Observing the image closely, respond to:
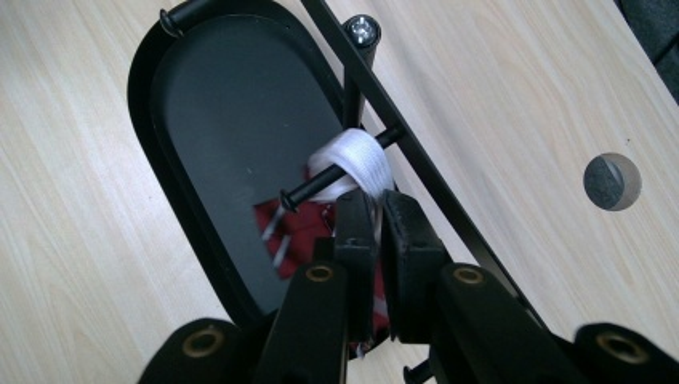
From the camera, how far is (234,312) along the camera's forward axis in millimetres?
279

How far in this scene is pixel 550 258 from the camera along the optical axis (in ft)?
0.94

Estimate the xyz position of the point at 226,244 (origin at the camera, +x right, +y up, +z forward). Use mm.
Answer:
(-91, -42, 282)

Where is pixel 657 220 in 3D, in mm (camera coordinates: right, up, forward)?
(266, -24, 288)

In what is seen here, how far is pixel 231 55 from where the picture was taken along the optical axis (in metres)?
0.29

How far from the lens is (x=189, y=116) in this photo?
289 millimetres

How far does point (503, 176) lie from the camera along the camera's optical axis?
29.0 centimetres

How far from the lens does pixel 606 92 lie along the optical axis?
0.30 meters

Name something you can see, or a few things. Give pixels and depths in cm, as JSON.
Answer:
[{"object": "red striped cloth", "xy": [292, 229], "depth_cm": 28.1}]

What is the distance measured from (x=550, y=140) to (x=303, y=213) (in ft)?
0.71

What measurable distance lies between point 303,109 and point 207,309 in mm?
181

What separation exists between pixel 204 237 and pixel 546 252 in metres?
0.28

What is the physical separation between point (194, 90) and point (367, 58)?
21.7 centimetres

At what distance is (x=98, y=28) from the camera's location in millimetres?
297

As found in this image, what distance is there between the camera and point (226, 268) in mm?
281
